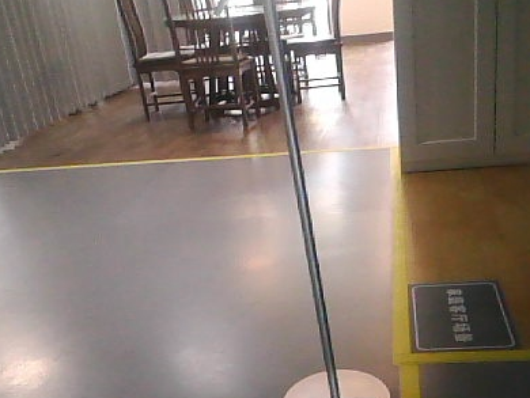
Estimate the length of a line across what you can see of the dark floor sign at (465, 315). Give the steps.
Actual size ≈ 29.0 cm
Edges: (412, 317), (507, 315)
Apparent size = √((507 - 412)² + (317 - 315)²) = 95 px
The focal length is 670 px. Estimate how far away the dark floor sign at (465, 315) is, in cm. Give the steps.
Distance = focal length × actual size / apparent size = 670 × 29.0 / 95 = 204.5 cm
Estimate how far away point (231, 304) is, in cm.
232.6
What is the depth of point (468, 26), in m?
3.216
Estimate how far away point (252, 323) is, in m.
2.182
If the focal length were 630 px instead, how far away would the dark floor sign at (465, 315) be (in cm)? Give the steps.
Distance = focal length × actual size / apparent size = 630 × 29.0 / 95 = 192.3 cm
